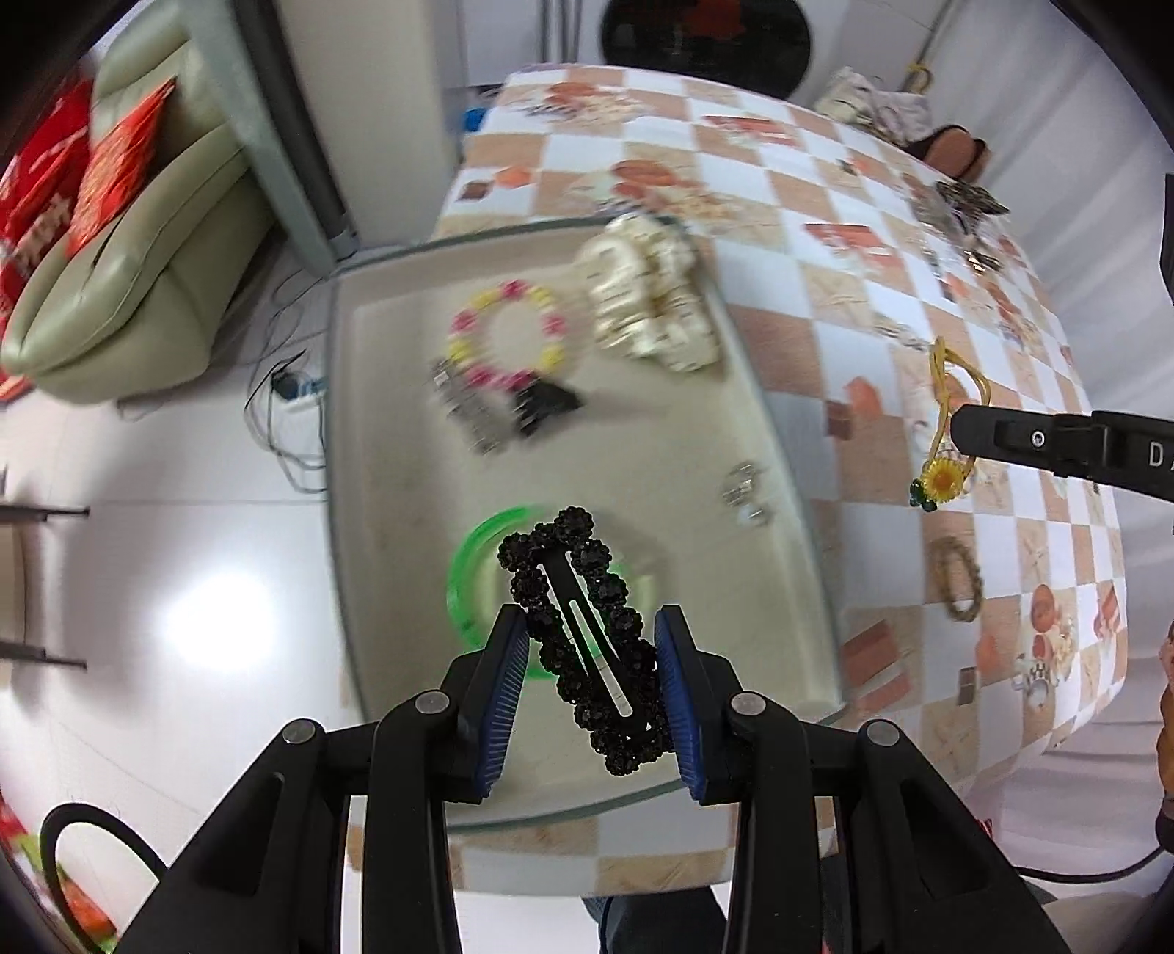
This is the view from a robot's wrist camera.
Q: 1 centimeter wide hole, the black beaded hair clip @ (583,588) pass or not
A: no
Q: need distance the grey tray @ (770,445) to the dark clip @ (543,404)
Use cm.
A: 11.3 centimeters
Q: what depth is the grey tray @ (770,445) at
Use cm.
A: 21.1 centimeters
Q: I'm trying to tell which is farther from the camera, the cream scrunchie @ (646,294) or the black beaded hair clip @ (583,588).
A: the cream scrunchie
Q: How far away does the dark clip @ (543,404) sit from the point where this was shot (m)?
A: 0.214 meters
